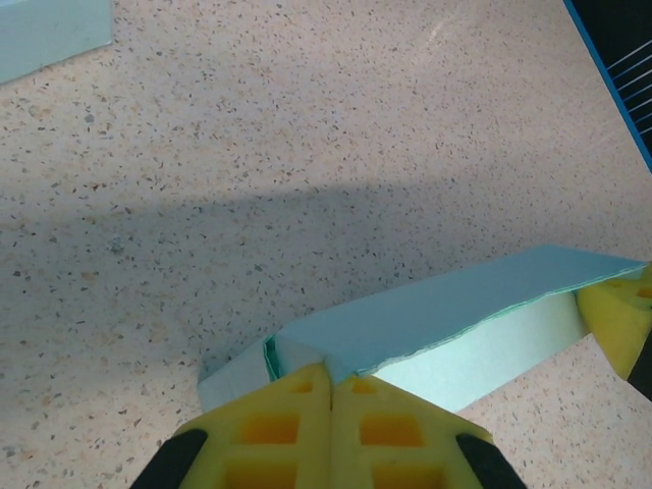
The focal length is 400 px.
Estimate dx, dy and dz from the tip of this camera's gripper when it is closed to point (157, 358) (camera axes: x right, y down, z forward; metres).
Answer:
(-0.081, 0.020, 0.093)

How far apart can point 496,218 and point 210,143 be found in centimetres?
24.3

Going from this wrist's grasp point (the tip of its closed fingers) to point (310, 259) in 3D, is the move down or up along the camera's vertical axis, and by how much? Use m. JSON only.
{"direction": "up", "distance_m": 0.025}

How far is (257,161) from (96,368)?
14.1 centimetres

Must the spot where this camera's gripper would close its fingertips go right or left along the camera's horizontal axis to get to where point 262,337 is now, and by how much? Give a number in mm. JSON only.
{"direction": "left", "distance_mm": 35}

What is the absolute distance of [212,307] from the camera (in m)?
0.205

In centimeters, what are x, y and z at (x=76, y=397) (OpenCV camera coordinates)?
(-10.6, 6.5, 16.7)

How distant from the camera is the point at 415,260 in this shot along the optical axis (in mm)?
281

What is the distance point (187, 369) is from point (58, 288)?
0.224ft

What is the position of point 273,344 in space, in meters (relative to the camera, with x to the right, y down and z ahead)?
(-0.015, 0.029, 0.116)

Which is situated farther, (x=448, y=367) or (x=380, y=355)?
(x=448, y=367)

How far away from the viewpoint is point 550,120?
44.2 cm

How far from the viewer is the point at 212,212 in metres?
0.222

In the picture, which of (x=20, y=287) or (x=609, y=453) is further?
(x=609, y=453)

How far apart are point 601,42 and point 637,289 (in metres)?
0.623

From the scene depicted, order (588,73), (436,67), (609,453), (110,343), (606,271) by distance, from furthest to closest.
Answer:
1. (588,73)
2. (436,67)
3. (609,453)
4. (110,343)
5. (606,271)

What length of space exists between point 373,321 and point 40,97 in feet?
0.666

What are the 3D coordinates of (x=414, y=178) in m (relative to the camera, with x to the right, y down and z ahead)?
(0.068, -0.050, 0.307)

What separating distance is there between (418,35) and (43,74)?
0.309m

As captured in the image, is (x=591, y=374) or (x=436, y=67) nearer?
(x=591, y=374)

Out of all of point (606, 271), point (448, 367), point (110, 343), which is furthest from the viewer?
point (110, 343)

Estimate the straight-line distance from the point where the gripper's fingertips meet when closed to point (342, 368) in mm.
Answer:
9

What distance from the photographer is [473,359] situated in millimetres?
140

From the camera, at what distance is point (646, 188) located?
508 millimetres

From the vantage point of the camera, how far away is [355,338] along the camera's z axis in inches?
4.05

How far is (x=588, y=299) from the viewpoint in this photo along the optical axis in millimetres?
172

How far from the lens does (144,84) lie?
0.227 meters
